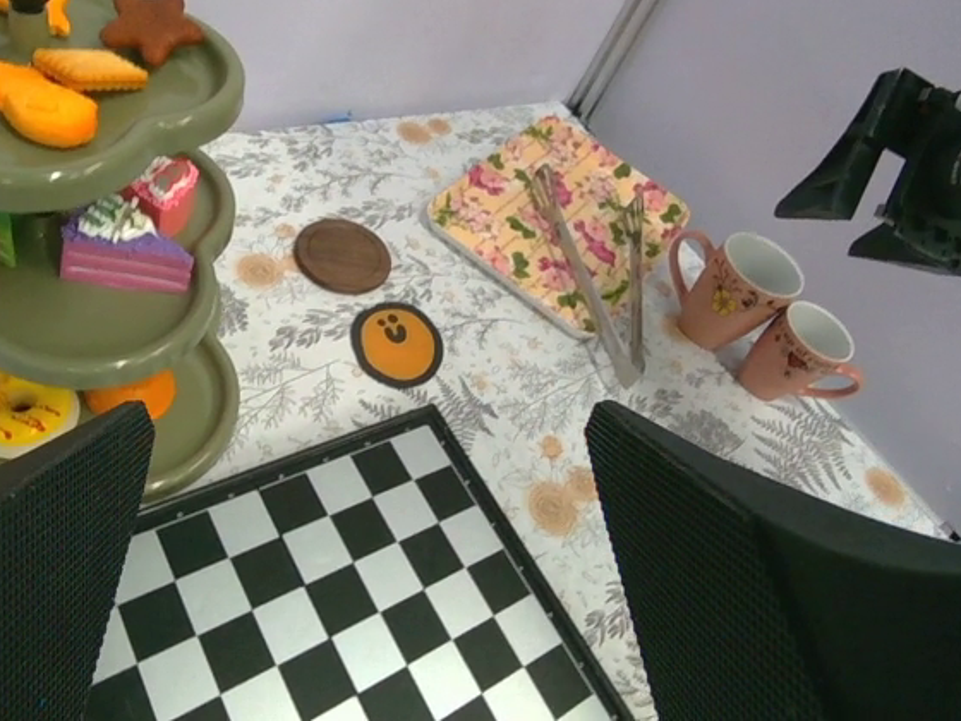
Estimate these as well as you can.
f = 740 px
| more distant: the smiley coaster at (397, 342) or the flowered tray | The flowered tray. |
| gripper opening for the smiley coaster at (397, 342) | 80 millimetres. |
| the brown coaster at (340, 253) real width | 89 millimetres. |
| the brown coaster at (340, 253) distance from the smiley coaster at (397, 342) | 105 millimetres. |
